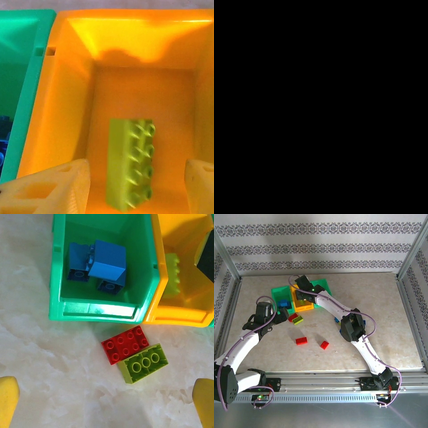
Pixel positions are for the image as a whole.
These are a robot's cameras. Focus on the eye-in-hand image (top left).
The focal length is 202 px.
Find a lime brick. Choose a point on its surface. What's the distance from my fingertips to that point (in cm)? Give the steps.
Where the fingertips would meet: at (138, 169), depth ≈ 9.3 cm
Lime brick: at (129, 162), depth ≈ 13.5 cm
Ahead = object depth - fingertip depth = 13.5 - 9.3 = 4.2 cm
Right of the fingertips ≈ -0.5 cm
Down from the fingertips ≈ 1.2 cm
Straight-line distance = sqrt(ahead^2 + right^2 + down^2) = sqrt(4.2^2 + (-0.5)^2 + 1.2^2) = 4.4 cm
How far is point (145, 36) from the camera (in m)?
0.152
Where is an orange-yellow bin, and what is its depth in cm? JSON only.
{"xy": [65, 70], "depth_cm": 14.2}
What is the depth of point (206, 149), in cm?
13.7
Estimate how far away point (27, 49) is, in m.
0.187
